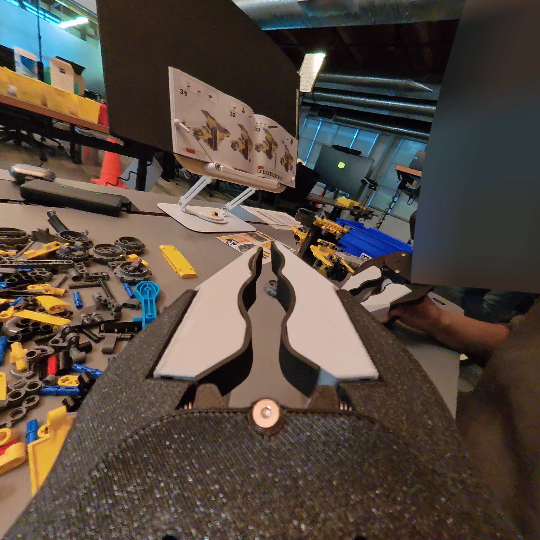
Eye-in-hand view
### Find the distance between the spot at pixel (366, 49) and the camera. Report lengths in m.
Somewhere near 3.96 m.

### Along the viewing direction, how far away is the spot at pixel (74, 8), in m?
Roughly 3.85 m.

### The spot at pixel (23, 45) — depth, in m?
Estimated at 3.58 m.

### How far is the spot at pixel (285, 328) from me, looking through this camera, in m?
Estimated at 0.08 m.

